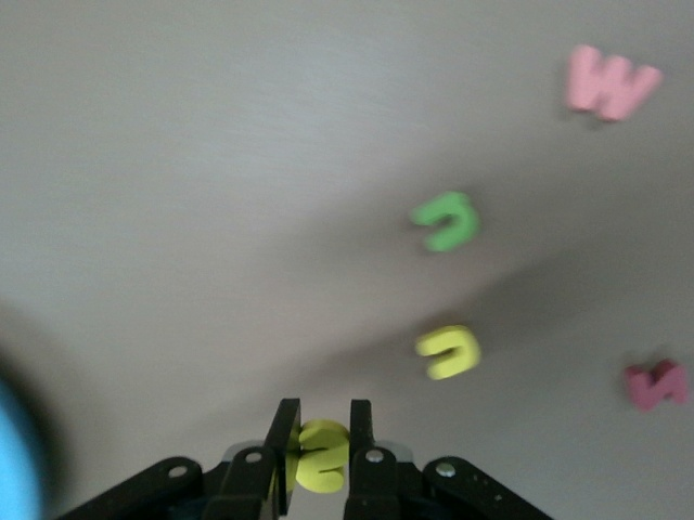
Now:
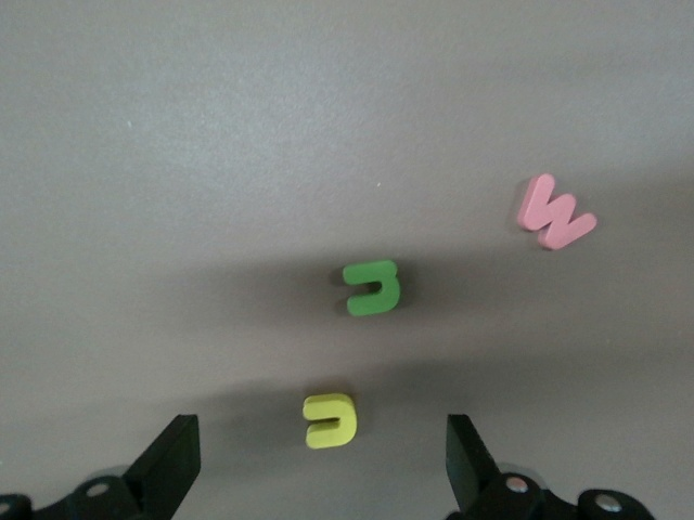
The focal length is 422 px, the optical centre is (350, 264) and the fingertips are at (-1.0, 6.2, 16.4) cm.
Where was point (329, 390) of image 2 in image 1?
[439, 324]
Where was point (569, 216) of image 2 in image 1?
[627, 78]
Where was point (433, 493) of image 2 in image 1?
[561, 398]
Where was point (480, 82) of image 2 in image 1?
out of view
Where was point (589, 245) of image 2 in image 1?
[660, 100]
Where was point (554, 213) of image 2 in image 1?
[607, 83]
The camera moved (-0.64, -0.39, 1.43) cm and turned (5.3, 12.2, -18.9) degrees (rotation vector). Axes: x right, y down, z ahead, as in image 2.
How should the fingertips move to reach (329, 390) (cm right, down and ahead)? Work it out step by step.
Match in image 1: (439, 324)
Lens distortion: small
Corrected for the turn = (439, 324) rotated by (-5.3, -12.2, 18.9) degrees = (320, 374)
Shift in y = 374 - 390 = -16 px
Pixels from centre = 374 - 264 = 110 px
Depth = (focal length * move down - pixels from centre * move ahead) / shift = (422 * (-0.39) - 110 * 1.43) / (-16) = (-164.58 - 157.3) / (-16) = -321.88 / (-16) = 20.1 cm
Right of the camera = (x - centre x) * depth / focal length = (329 - 350) * 20.1 / 422 = -1.0 cm
Down from the camera = (y - centre y) * depth / focal length = (390 - 264) * 20.1 / 422 = 6.0 cm
Offset = (right, down, depth) - fingertips = (-1.0, 6.0, 20.1) - (-1.0, 6.2, 16.4) = (0.0, -0.2, 3.7) cm
Would the fingertips close on that exact spot? no
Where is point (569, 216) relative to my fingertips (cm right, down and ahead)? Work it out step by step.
Match in image 1: (627, 78)
Lens distortion: small
Corrected for the turn = (627, 78) rotated by (-5.3, -12.2, 18.9) degrees = (541, 212)
Shift in x = 541 - 569 = -28 px
Pixels from centre = 541 - 350 = 191 px
Depth = (focal length * move right - pixels from centre * move ahead) / shift = (422 * (-0.64) - 191 * 1.43) / (-28) = (-270.08 - 273.13) / (-28) = -543.21 / (-28) = 19.4 cm
Right of the camera ≈ 10.2 cm
Down from the camera ≈ -2.3 cm
Offset = (right, down, depth) - fingertips = (10.2, -2.3, 19.4) - (-1.0, 6.2, 16.4) = (11.2, -8.5, 3.0) cm
Would the fingertips close on that exact spot? no
